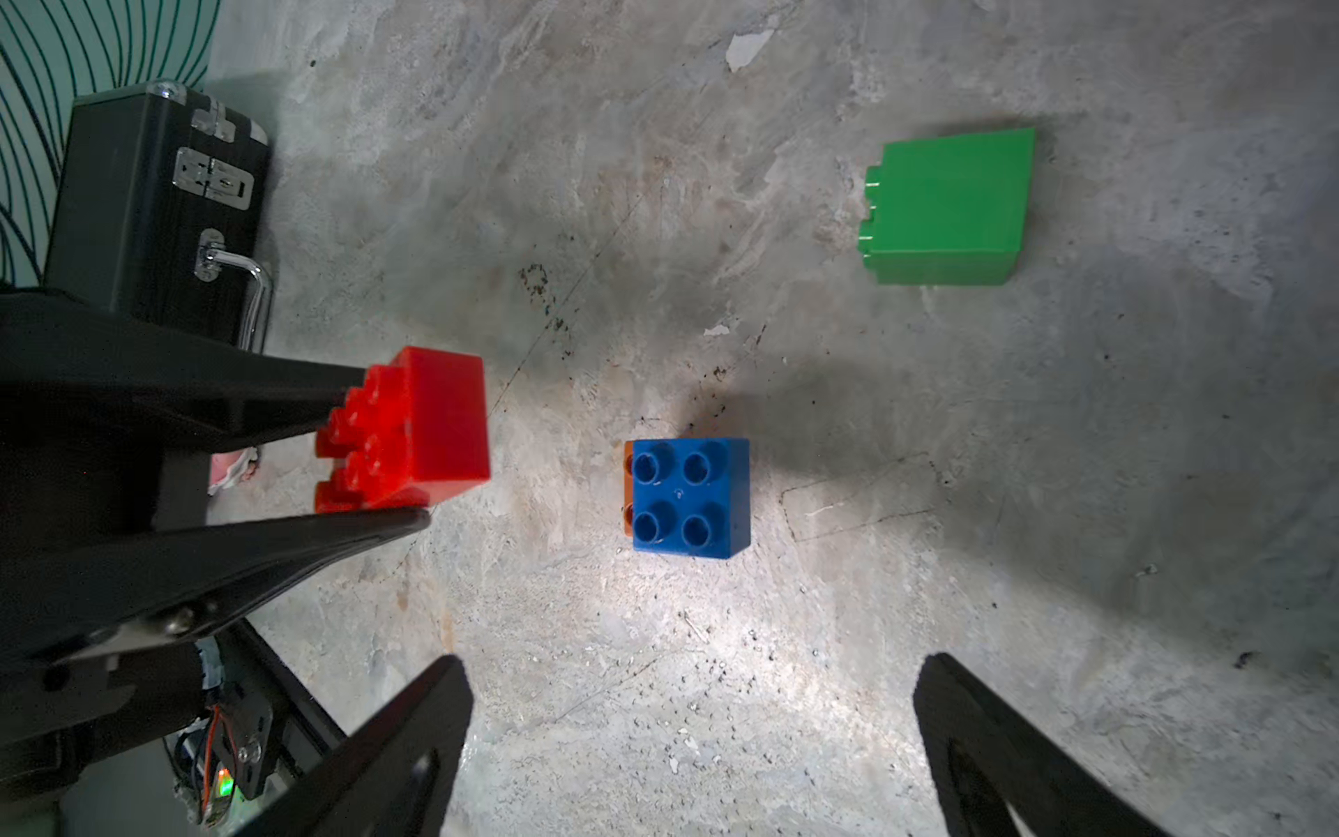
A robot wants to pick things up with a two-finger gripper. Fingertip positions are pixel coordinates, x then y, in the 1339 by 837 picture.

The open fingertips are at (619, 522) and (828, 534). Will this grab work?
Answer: Yes

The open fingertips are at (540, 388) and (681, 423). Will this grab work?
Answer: No

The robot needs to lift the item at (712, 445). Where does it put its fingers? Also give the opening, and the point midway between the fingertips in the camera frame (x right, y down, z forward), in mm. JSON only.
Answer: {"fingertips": [[701, 612], [729, 365]], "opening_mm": 81, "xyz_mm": [12, 24, 165]}

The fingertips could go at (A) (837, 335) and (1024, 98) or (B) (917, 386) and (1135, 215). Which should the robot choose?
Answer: A

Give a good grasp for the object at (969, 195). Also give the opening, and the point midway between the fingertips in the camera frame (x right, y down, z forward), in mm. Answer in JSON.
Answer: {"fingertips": [[832, 289], [1067, 167]], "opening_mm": 75, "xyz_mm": [87, -57, 159]}

